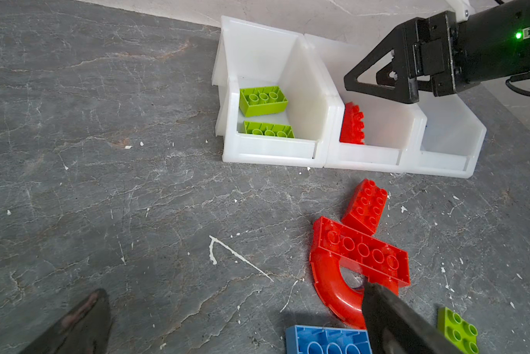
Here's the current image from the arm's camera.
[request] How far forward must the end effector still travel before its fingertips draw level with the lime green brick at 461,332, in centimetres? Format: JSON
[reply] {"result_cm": 8.8}
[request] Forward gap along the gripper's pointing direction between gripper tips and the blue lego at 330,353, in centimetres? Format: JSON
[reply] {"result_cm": 5.5}
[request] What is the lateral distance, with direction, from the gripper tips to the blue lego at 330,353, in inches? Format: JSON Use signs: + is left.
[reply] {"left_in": -2.8}
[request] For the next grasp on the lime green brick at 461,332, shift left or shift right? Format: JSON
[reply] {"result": "right"}
